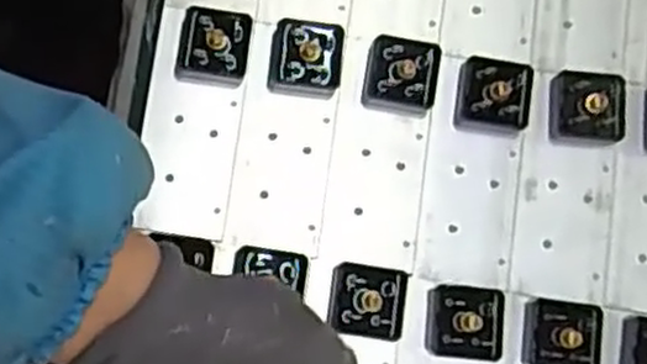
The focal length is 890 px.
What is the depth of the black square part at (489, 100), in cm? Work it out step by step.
Opposite edges: (457, 90), (531, 101)
Actual size: about 3.9 cm
Apparent size = sqrt((531 - 457)^2 + (101 - 90)^2) = 75 px
Depth = focal length * actual size / apparent size = 890 * 3.9 / 75 = 46.3 cm
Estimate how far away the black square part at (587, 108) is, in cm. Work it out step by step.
Opposite edges: (549, 108), (625, 108)
Actual size: about 4.0 cm
Apparent size = 625 - 549 = 76 px
Depth = focal length * actual size / apparent size = 890 * 4.0 / 76 = 46.8 cm
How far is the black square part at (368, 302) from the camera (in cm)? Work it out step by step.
Opposite edges: (330, 297), (405, 307)
Actual size: about 3.8 cm
Apparent size = sqrt((405 - 330)^2 + (307 - 297)^2) = 76 px
Depth = focal length * actual size / apparent size = 890 * 3.8 / 76 = 44.5 cm
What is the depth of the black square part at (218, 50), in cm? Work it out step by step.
Opposite edges: (219, 10), (209, 81)
Actual size: about 3.8 cm
Apparent size = sqrt((219 - 209)^2 + (81 - 10)^2) = 72 px
Depth = focal length * actual size / apparent size = 890 * 3.8 / 72 = 47.0 cm
